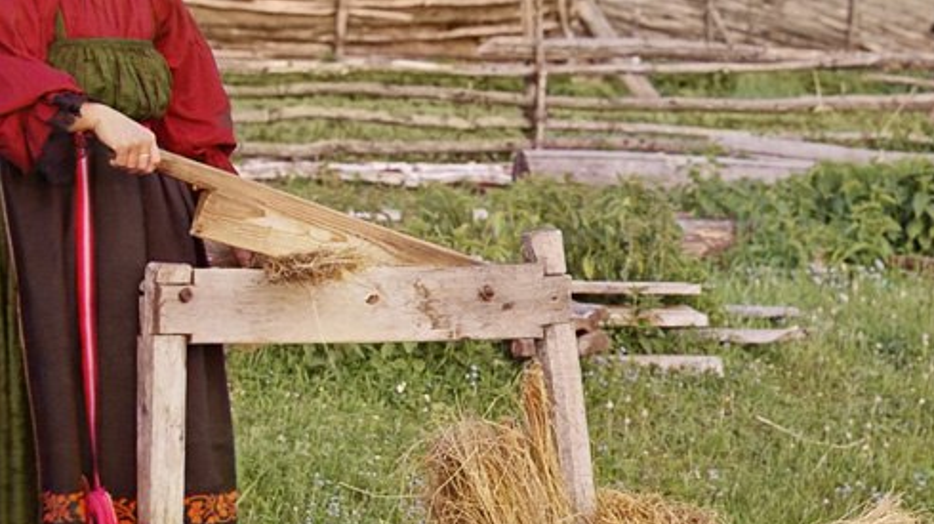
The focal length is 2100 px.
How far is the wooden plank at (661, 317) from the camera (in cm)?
714.1
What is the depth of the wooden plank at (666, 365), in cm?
689.8
